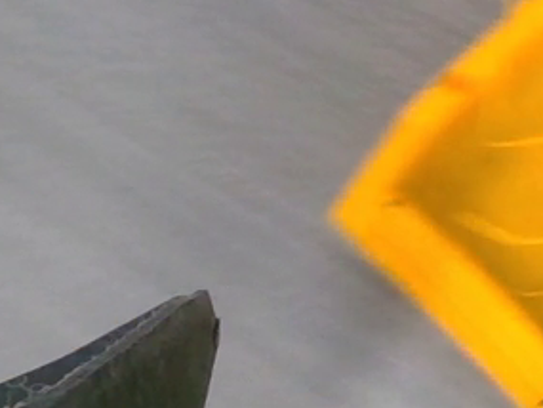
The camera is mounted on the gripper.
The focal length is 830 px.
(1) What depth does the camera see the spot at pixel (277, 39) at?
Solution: about 13.5 inches
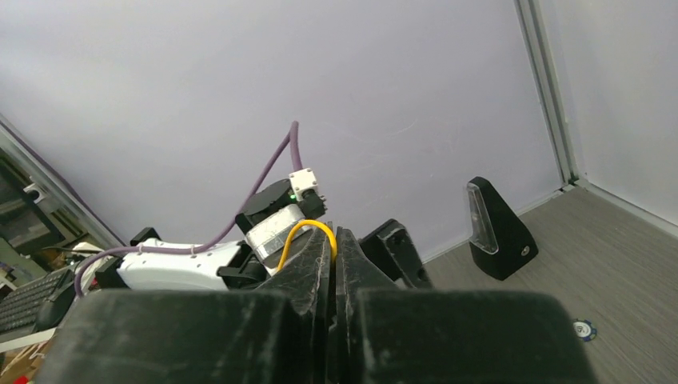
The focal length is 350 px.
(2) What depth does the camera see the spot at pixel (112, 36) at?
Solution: about 25.1 inches
